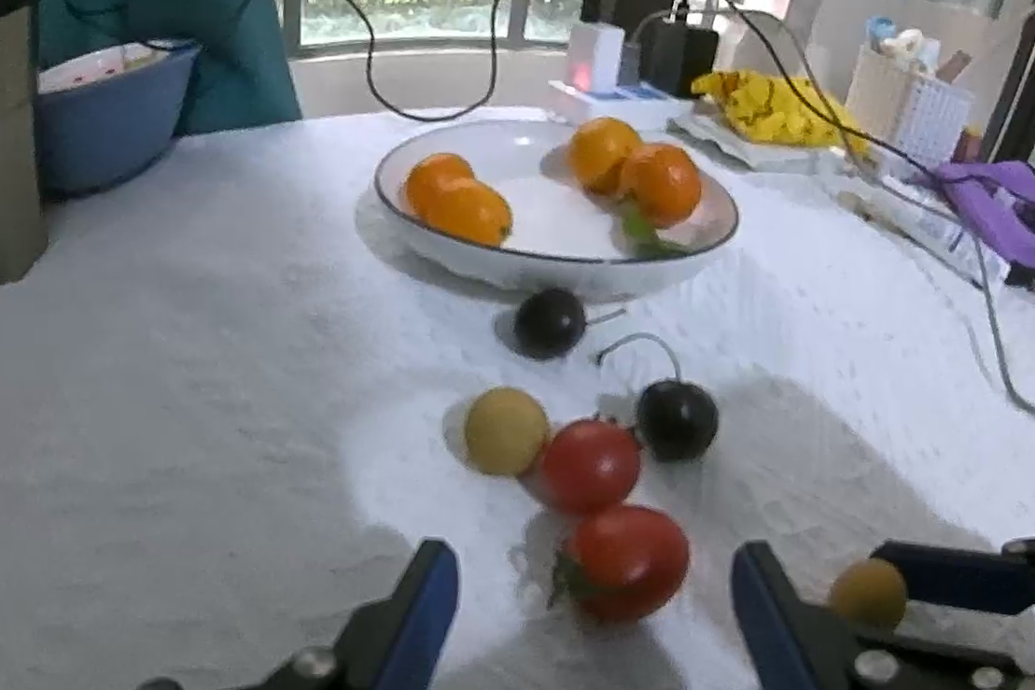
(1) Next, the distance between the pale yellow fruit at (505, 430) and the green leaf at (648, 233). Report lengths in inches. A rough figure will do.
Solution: 6
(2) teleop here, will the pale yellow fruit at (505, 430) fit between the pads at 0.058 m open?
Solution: yes
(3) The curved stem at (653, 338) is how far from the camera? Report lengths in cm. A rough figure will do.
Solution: 23
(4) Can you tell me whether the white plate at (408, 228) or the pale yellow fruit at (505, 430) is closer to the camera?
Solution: pale yellow fruit
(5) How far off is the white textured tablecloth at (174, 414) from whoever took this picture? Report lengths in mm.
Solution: 159
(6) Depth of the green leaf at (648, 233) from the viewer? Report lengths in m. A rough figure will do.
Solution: 0.27
